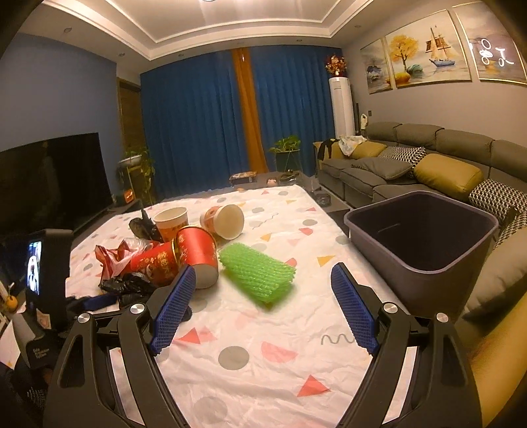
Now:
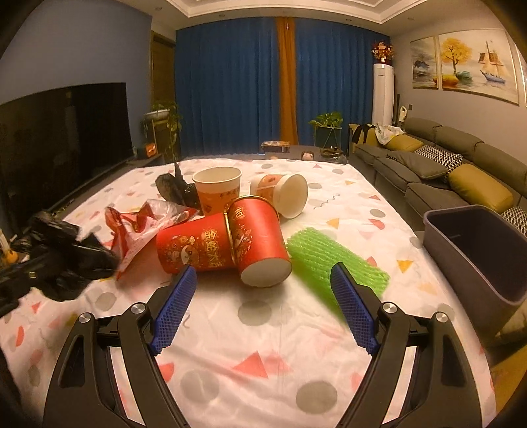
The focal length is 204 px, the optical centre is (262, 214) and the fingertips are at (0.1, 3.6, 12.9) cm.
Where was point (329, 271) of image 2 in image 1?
[247, 272]
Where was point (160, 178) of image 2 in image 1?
[132, 222]
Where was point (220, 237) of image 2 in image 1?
[169, 256]
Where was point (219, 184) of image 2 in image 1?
[170, 221]
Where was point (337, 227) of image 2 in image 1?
[268, 240]
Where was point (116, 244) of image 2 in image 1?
[104, 273]
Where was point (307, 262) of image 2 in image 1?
[233, 267]
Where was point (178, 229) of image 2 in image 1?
[143, 254]
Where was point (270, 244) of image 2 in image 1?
[200, 256]
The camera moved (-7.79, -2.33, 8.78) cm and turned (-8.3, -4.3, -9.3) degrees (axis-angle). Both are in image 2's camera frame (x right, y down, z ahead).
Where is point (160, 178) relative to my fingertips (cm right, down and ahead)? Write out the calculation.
Same point in image 1: (132, 222)
Lens distortion: too large to triangulate
Depth by eye ≈ 30.0 cm
Right of the camera ≈ -16.6 cm
Down from the camera ≈ -5.9 cm
Offset = (right, down, depth) − fingertips = (-16.6, -5.9, 30.0) − (0.1, 3.6, 12.9) = (-16.7, -9.5, 17.1) cm
Between the fingers? no
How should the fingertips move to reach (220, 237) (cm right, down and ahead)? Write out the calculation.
Same point in image 1: (169, 256)
Lens distortion: too large to triangulate
Depth by eye ≈ 19.4 cm
Right of the camera = (x − centre x) × depth / focal length = (220 − 262) × 19.4 / 204 = -4.0 cm
Down from the camera = (y − centre y) × depth / focal length = (237 − 214) × 19.4 / 204 = 2.2 cm
Offset = (right, down, depth) − fingertips = (-4.0, 2.2, 19.4) − (0.1, 3.6, 12.9) = (-4.1, -1.4, 6.5) cm
Between the fingers? no
